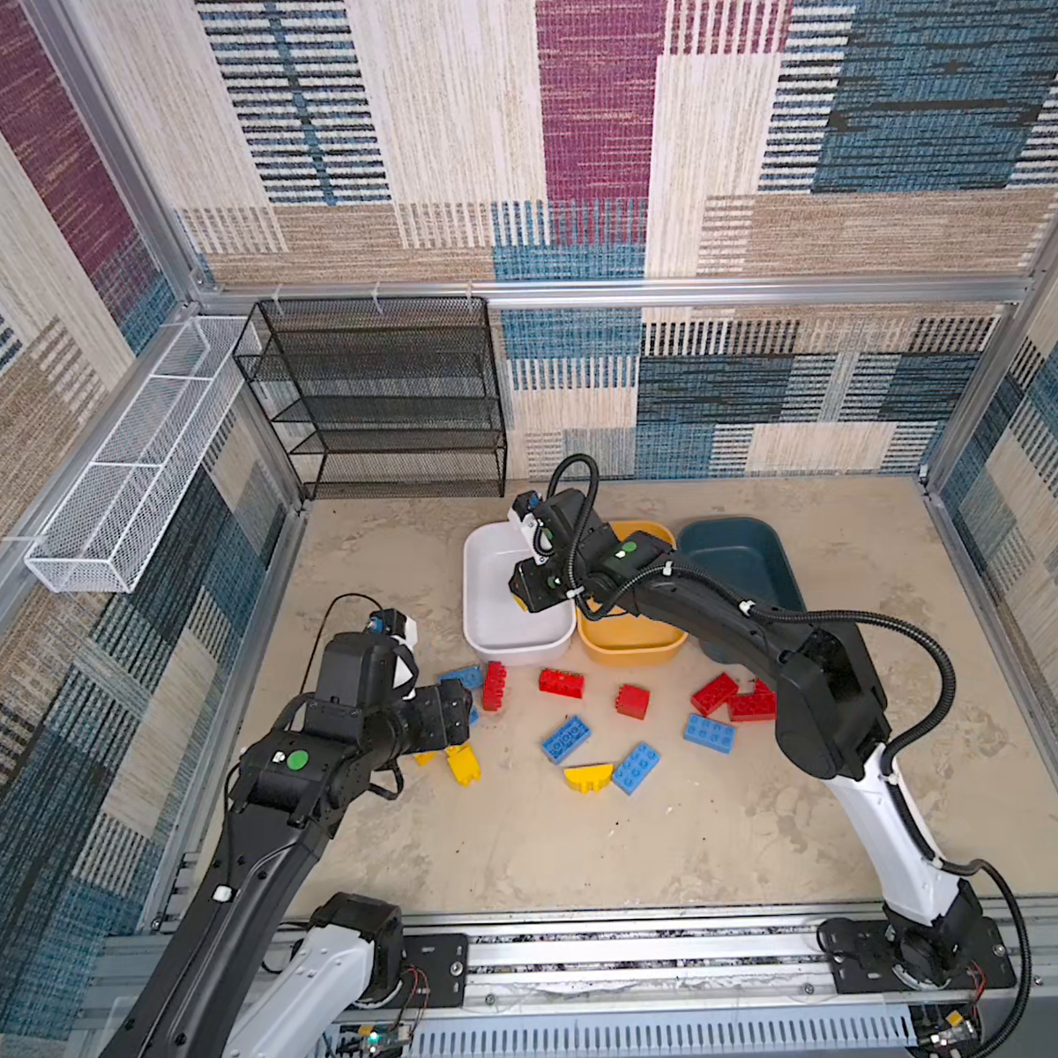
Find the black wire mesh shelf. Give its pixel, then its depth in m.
(367, 397), 1.122 m
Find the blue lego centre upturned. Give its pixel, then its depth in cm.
(569, 737), 90.8 cm
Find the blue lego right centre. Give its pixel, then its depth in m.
(705, 732), 0.913 m
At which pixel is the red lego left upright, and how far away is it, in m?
(496, 673), 0.968 m
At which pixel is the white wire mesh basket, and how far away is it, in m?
(202, 370), 0.912 m
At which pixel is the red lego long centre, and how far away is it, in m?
(550, 681), 0.952 m
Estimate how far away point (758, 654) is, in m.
0.595
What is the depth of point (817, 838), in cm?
84.2
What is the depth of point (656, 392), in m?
1.132
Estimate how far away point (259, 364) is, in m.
0.929
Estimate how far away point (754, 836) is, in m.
0.843
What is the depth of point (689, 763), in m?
0.905
